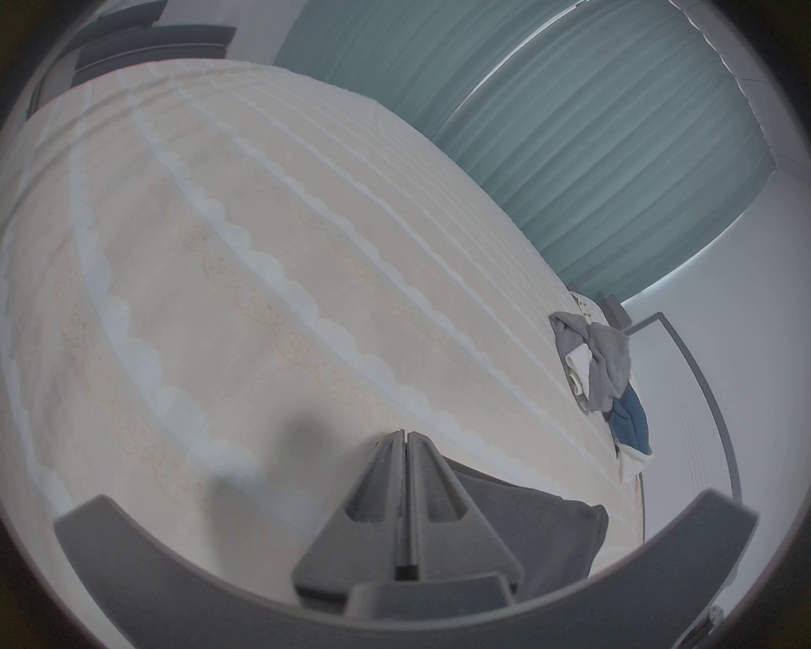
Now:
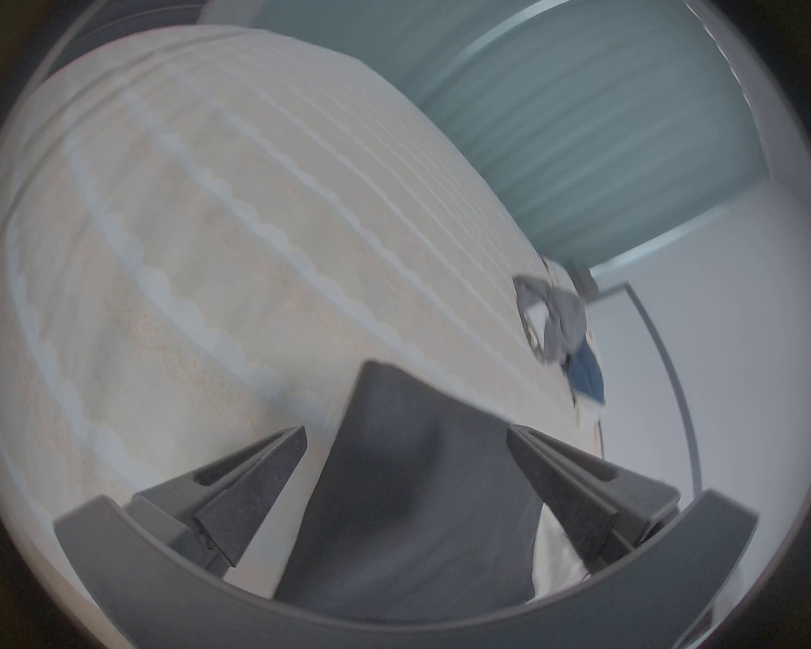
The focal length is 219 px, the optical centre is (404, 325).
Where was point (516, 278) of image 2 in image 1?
[552, 316]
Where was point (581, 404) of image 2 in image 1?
[623, 454]
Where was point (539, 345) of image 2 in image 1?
[583, 394]
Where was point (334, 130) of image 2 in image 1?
[354, 159]
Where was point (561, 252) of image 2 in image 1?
[589, 283]
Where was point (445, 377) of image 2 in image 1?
[485, 449]
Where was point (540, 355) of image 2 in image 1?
[584, 405]
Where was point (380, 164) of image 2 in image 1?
[404, 195]
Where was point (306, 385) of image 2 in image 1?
[293, 476]
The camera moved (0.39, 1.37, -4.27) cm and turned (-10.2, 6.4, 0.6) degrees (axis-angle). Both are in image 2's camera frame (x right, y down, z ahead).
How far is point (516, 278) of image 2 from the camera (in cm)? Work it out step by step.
Match in image 1: (552, 316)
Lens distortion: too large to triangulate
Depth ≈ 48.9 cm
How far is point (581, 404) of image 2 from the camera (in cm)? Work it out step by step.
Match in image 1: (623, 454)
Lens distortion: too large to triangulate
Depth ≈ 52.3 cm
